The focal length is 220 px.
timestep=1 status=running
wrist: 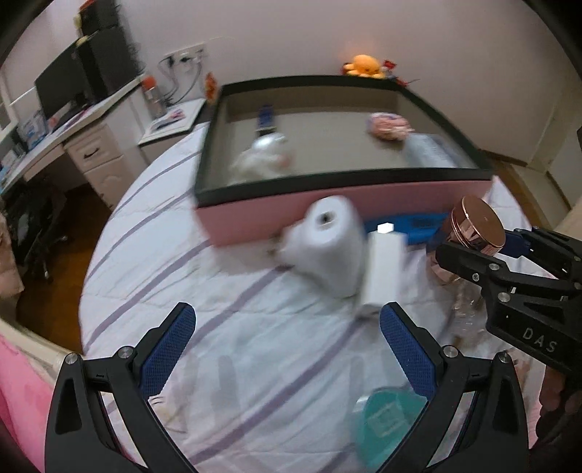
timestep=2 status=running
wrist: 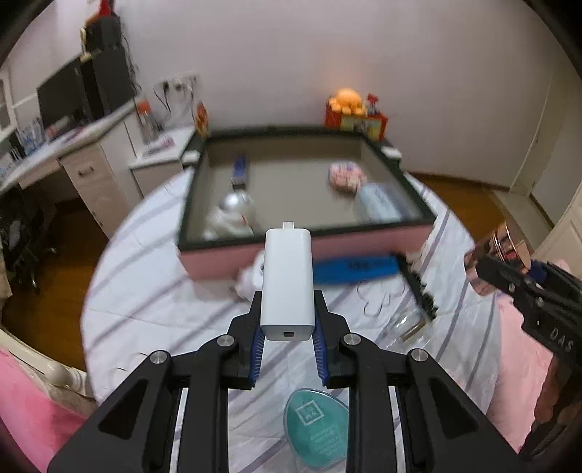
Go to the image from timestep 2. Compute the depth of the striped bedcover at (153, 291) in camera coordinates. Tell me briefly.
Depth: 0.210 m.

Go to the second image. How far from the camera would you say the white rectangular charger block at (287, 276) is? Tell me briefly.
0.097 m from the camera.

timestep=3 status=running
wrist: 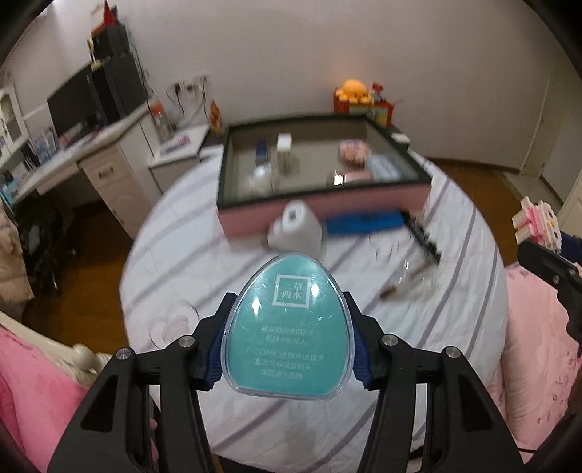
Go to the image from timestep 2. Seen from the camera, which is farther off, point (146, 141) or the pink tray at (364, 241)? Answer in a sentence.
Point (146, 141) is more distant.

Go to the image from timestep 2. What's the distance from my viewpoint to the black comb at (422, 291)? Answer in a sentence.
I'd estimate 0.211 m.

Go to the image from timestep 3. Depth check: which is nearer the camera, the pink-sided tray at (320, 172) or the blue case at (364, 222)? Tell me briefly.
Going with the blue case.

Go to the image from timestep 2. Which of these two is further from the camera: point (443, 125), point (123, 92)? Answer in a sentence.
Point (443, 125) is deeper.

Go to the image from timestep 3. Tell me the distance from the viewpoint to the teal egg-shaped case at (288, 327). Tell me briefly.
Approximately 0.082 m.

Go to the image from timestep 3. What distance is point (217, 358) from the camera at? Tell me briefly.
Somewhere near 0.072 m.

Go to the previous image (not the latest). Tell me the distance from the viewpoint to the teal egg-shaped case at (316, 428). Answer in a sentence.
It's 0.116 m away.

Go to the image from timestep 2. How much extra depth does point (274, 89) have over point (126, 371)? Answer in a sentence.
Point (274, 89) is 0.927 m farther back.

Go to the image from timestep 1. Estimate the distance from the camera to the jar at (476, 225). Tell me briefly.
0.102 m, roughly.

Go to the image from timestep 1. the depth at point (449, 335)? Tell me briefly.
0.122 m.

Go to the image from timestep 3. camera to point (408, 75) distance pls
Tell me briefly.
Roughly 1.025 m.

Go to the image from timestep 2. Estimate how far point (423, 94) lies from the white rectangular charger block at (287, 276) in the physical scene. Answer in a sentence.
That's roughly 1.705 m.

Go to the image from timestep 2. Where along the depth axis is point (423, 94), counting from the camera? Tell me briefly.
Somewhere near 1.083 m.

